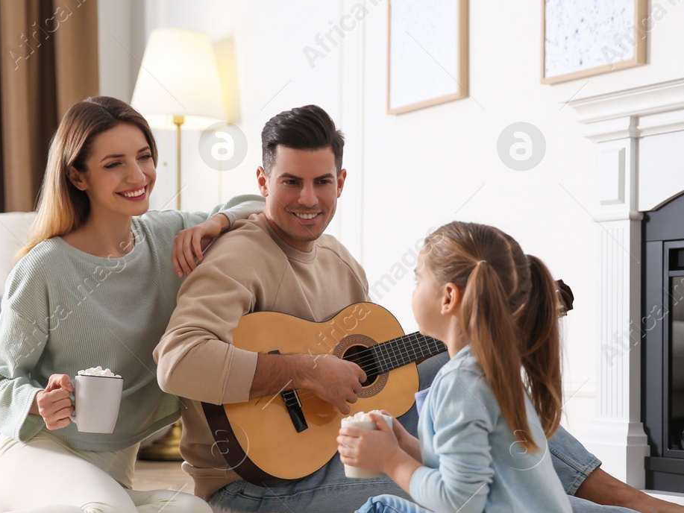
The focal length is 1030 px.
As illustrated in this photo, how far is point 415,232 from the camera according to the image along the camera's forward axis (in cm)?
340

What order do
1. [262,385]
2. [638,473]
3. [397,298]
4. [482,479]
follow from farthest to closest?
[397,298]
[638,473]
[262,385]
[482,479]

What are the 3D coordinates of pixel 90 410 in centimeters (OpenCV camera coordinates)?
(-40, 25, 165)

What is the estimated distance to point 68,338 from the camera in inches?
73.9

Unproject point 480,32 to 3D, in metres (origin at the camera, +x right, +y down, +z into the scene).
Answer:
(0.42, -0.68, 3.15)

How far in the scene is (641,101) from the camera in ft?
7.76

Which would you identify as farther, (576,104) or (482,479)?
(576,104)

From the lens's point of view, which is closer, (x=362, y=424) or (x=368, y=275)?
(x=362, y=424)

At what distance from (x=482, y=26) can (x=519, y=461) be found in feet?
6.84

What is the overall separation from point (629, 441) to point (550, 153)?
0.89m

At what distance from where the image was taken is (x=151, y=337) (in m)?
1.97

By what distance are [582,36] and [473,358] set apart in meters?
1.69

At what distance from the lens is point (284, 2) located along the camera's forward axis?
4.00 meters

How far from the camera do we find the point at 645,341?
2.37 m

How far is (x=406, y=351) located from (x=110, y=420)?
582 millimetres

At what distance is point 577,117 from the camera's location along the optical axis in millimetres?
2665

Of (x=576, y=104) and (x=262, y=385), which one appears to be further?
(x=576, y=104)

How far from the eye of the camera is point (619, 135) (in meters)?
2.45

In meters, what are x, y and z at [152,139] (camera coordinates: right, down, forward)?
(-0.37, -0.23, 2.03)

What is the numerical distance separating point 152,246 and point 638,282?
44.3 inches

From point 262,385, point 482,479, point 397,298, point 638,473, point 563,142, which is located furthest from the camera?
point 397,298

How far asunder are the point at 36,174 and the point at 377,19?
1.75m

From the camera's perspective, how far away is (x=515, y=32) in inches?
119
